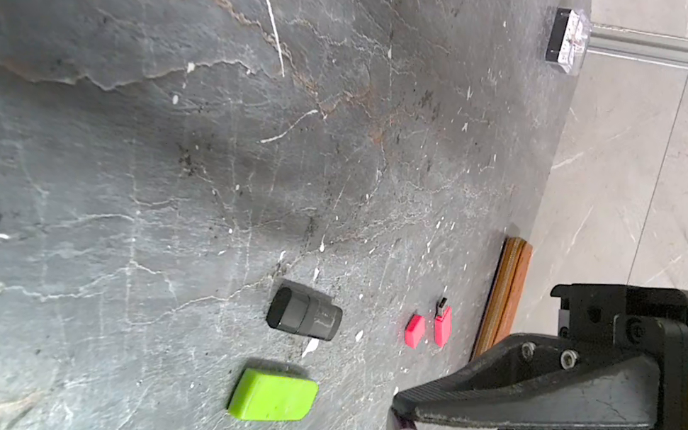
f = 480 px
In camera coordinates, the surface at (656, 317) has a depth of fourteen centimetres.
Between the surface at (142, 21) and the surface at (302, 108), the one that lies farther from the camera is the surface at (302, 108).
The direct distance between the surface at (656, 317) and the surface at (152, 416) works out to seventeen centimetres.
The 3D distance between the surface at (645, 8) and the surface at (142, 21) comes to eighty-six centimetres.
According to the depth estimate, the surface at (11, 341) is thirteen centimetres from the camera.
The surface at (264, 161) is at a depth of eighteen centimetres.
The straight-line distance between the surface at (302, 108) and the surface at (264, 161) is three centimetres.
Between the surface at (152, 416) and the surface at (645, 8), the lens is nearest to the surface at (152, 416).
